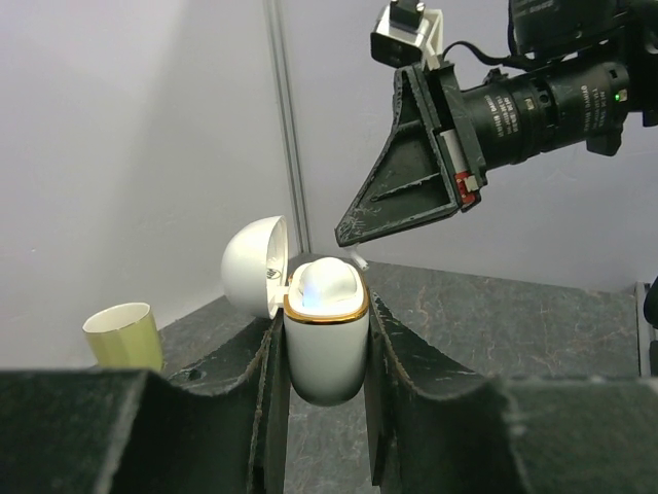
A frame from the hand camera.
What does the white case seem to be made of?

It looks like smooth, glossy plastic.

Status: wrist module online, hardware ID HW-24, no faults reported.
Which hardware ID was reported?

HW-24

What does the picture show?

A black gripper holds an open white case while another robot arm reaches in from the right near a pale yellow cup.

Let me know the depth of the charging case at pixel 326,345.

9.5cm

Find the distance between the spot at pixel 124,235 and the charging case at pixel 326,345.

70.0cm

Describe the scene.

A black gripper holds a small white rounded case with its lid flipped open and a gold-coloured rim. Behind it are a dark grey surface, a pale yellow cup and plain light walls. Another black robot gripper and arm with cables reaches in from the upper right.

When you look at this photo, can you tell me which of the two, the spot at pixel 498,195 or the spot at pixel 600,344, is positioned farther away from the camera that took it?

the spot at pixel 498,195

